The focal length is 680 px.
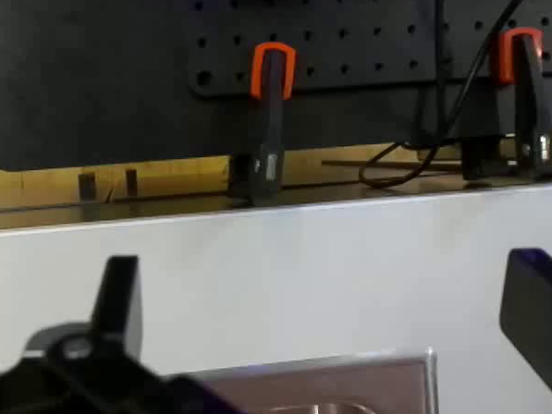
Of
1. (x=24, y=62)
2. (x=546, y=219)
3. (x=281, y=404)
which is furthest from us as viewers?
(x=546, y=219)

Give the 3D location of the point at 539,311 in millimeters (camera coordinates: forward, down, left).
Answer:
(151, 22, -55)

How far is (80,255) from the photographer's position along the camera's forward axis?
18.46 inches

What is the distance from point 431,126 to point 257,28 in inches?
5.94

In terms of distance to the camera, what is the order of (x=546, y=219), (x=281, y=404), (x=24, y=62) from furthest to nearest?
(x=546, y=219) → (x=281, y=404) → (x=24, y=62)

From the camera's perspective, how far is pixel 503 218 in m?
0.530

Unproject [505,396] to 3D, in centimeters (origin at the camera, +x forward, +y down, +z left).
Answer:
(53.8, 14.4, -17.1)

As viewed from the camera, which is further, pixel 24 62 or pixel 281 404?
pixel 281 404

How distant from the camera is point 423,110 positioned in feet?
1.727

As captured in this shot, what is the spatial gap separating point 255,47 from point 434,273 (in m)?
0.212

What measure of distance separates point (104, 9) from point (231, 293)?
0.223 meters

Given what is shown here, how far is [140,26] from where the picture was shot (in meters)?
0.479

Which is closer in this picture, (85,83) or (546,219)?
(85,83)

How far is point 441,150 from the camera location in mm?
586

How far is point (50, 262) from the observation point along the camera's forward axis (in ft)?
1.525

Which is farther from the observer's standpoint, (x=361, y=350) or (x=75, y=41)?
(x=361, y=350)

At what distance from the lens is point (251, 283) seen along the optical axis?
0.494 meters

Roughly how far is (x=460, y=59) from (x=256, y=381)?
28.1 centimetres

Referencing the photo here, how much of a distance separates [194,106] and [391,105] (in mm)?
148

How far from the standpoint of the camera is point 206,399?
9.4 centimetres

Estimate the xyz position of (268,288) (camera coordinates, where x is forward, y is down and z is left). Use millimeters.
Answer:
(496, 60, 6)

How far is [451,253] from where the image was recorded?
0.523 metres

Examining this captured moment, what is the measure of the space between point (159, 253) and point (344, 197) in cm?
14.9
